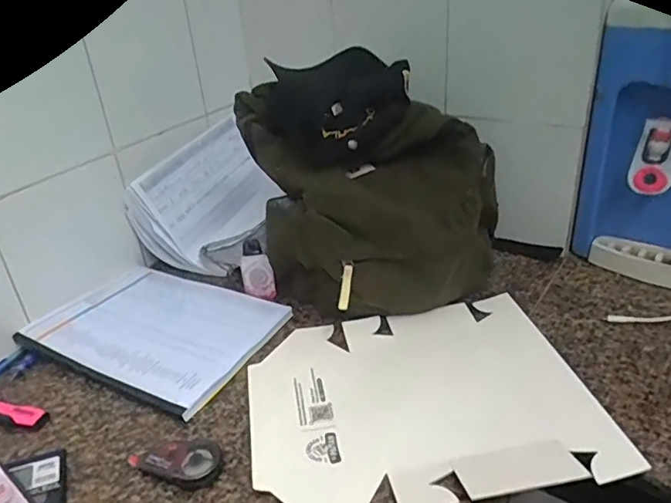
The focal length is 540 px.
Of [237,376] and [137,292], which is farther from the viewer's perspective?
[137,292]

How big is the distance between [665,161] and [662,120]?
62mm

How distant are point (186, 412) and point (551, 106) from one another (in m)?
0.580

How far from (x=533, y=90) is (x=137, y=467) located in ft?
2.120

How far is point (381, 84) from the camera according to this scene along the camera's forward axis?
66.9 cm

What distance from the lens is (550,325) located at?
0.675m

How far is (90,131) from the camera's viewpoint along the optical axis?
2.479ft

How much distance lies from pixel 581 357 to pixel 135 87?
2.787ft

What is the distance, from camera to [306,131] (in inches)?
25.70

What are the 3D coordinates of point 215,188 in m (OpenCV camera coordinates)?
(-0.203, -0.106, 0.910)

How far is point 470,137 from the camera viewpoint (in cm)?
65.9

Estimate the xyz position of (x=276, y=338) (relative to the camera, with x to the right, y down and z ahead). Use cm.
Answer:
(-7.5, 11.1, 68.8)

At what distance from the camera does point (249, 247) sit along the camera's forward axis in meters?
0.739

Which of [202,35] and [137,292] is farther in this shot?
[202,35]

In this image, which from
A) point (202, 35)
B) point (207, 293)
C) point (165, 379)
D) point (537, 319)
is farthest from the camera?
point (202, 35)

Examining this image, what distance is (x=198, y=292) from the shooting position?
759mm

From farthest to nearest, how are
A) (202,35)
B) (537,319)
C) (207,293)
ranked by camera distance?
(202,35)
(207,293)
(537,319)

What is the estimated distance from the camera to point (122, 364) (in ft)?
2.128

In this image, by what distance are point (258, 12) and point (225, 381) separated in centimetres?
67.2

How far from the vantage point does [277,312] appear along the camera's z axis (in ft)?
2.353

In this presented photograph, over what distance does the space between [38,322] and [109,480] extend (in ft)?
0.967

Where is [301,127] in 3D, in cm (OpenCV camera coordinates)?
(-4.1, -14.9, 64.8)

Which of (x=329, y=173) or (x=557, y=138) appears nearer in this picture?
(x=329, y=173)
